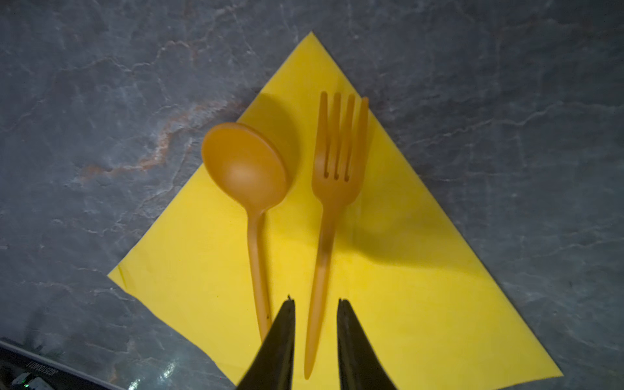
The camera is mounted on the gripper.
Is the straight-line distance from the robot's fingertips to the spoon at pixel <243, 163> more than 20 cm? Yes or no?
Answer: No.
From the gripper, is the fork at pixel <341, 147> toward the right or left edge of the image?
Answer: Right.
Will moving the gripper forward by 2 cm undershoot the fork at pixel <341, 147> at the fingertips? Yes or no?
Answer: Yes.
